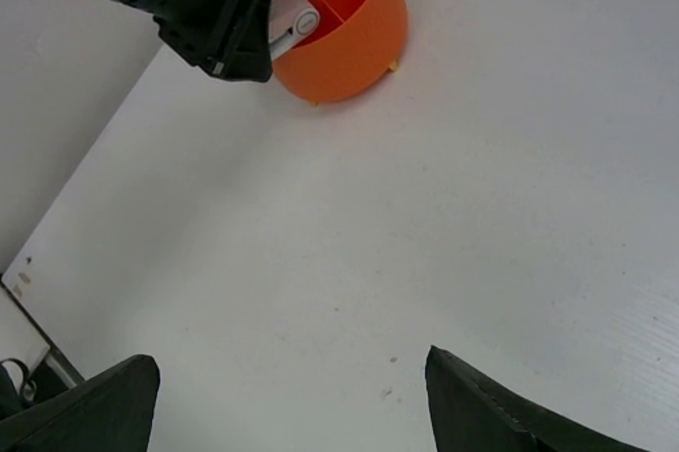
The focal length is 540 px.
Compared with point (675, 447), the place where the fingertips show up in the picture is higher.
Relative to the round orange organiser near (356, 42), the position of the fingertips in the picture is lower.
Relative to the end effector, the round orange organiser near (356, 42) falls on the right.
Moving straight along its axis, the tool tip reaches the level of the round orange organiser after 38.5cm.
